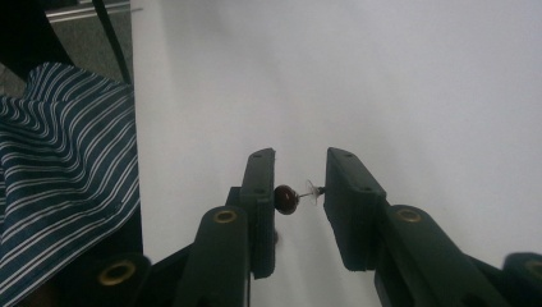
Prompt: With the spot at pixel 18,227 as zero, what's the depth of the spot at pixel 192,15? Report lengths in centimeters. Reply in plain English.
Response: From the viewpoint, the spot at pixel 192,15 is farther than the spot at pixel 18,227 by approximately 4.9 centimeters.

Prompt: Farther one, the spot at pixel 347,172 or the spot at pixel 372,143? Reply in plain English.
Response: Of the spot at pixel 347,172 and the spot at pixel 372,143, the one sitting further away is the spot at pixel 372,143.

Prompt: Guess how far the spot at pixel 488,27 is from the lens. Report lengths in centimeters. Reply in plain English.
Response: The camera is separated from the spot at pixel 488,27 by 20.0 centimeters.

